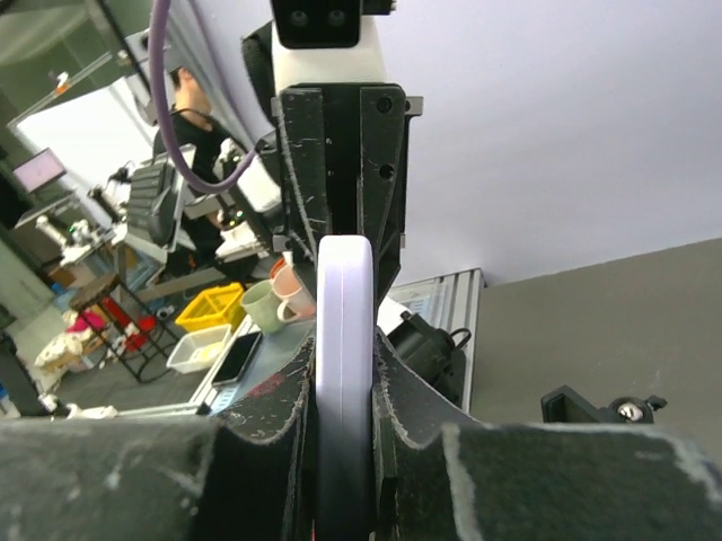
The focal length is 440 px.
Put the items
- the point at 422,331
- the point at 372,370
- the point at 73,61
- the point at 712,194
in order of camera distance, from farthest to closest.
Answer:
the point at 73,61
the point at 712,194
the point at 422,331
the point at 372,370

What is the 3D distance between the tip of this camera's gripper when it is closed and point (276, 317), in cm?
81.3

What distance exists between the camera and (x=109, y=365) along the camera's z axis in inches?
137.65

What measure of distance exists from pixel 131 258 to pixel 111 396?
1.063 metres

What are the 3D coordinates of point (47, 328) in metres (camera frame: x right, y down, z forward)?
(-2.955, 0.513, 4.128)

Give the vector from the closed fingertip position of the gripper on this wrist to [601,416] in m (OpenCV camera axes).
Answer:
(0.164, 0.075, 0.142)

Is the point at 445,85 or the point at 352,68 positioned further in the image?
the point at 445,85

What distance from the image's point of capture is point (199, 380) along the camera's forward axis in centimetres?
260.8

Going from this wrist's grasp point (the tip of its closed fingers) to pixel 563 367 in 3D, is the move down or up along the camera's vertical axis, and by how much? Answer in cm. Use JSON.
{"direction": "down", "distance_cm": 10.1}

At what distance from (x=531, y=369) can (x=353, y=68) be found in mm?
489

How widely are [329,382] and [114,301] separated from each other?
3566 mm

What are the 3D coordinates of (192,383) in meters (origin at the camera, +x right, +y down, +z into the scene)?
(-1.003, 0.652, 2.620)

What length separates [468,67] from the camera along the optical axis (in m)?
0.631

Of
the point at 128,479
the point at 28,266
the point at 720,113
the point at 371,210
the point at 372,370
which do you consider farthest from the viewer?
the point at 28,266

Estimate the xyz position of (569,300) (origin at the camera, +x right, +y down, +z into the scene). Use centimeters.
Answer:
(31.1, 3.9, 65.6)

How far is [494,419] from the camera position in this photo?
55.1cm

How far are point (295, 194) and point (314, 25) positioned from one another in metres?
0.082

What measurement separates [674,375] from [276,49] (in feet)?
1.728

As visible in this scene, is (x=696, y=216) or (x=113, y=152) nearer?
(x=696, y=216)

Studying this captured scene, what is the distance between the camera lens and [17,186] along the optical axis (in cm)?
354.3

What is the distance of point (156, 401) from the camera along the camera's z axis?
267.7 cm

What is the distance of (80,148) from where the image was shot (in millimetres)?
3275

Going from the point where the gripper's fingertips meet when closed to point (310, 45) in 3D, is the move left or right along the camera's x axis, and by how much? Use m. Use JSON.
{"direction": "left", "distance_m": 0.022}

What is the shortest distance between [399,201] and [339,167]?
0.037 meters

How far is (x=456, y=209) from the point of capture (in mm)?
768

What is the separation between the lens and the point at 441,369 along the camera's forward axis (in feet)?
1.749
